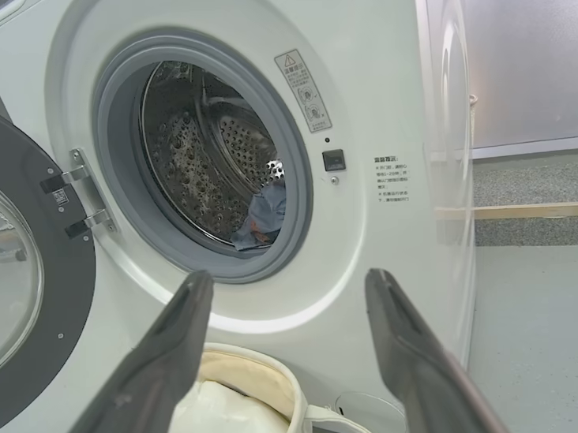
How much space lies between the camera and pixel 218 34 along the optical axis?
391mm

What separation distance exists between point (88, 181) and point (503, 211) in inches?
34.15

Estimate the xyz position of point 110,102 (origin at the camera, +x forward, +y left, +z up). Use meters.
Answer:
(0.483, 0.222, 0.142)

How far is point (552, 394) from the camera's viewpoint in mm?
594

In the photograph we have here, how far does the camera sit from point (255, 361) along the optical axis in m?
0.562

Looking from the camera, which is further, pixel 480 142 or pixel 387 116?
pixel 480 142

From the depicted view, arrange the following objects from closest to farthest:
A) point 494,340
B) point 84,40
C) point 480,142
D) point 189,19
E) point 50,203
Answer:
point 189,19
point 84,40
point 50,203
point 494,340
point 480,142

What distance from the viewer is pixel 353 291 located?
44.2cm

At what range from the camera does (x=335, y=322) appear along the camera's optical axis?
18.84 inches

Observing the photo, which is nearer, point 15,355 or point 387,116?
point 387,116

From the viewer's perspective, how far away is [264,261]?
0.501 meters

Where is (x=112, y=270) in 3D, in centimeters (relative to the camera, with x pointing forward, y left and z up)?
(64.3, 29.3, -9.0)

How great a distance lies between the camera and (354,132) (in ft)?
1.170

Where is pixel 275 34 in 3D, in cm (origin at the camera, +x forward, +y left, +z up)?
(36.3, 1.2, 16.9)

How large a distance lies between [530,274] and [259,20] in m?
0.786

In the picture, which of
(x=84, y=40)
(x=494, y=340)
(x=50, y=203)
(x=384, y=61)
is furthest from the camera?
(x=494, y=340)

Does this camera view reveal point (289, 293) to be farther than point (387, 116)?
Yes

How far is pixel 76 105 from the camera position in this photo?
513 millimetres

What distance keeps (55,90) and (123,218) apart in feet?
0.642

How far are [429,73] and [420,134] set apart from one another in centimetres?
5.3

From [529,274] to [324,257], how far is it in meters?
0.619

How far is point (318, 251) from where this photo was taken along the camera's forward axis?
1.504ft

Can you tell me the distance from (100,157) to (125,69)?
5.72 inches
